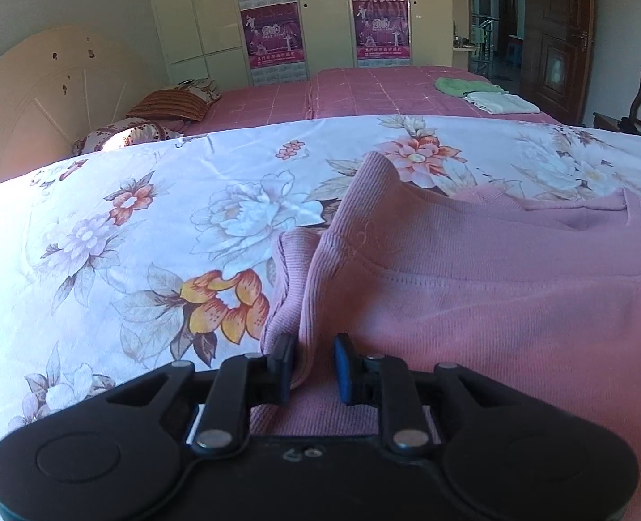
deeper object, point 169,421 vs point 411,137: point 411,137
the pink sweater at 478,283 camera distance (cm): 16.4
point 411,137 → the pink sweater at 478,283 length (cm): 21.1
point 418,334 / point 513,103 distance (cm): 133.3
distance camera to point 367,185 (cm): 18.2
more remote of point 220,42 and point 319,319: point 220,42
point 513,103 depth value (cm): 105.6
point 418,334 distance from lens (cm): 15.0
